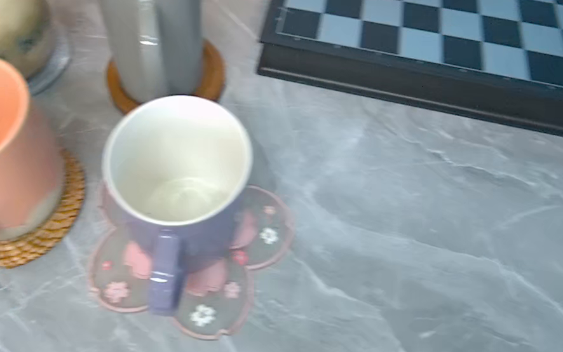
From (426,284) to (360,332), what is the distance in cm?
6.2

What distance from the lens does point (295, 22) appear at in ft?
1.316

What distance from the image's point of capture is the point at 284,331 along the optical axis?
0.960 ft

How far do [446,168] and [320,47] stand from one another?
144 mm

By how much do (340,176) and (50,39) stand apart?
27.5 cm

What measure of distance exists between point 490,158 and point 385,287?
154 millimetres

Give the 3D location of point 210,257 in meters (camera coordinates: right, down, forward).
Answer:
(-0.049, 0.051, 0.283)

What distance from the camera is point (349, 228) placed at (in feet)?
1.115

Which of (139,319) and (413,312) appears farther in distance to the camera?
(413,312)

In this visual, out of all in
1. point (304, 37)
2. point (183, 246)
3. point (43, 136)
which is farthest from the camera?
point (304, 37)

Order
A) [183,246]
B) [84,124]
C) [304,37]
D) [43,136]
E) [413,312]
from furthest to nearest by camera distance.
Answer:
1. [304,37]
2. [84,124]
3. [413,312]
4. [43,136]
5. [183,246]

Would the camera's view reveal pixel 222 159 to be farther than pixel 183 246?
Yes

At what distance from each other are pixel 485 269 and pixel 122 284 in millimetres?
265

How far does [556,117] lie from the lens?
0.404 metres

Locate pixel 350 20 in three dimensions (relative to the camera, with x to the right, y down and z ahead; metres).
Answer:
(0.061, -0.133, 0.410)

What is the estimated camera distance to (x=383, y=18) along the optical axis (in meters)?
0.415

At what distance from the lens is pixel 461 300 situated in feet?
1.055

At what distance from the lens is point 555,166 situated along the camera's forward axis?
39.5 centimetres

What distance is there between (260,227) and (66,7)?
1.025 feet

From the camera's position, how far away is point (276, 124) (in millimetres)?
384

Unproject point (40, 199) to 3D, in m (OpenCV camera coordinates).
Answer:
(-0.166, 0.015, 0.274)

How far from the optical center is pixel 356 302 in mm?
310

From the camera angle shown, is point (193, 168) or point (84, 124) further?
point (84, 124)
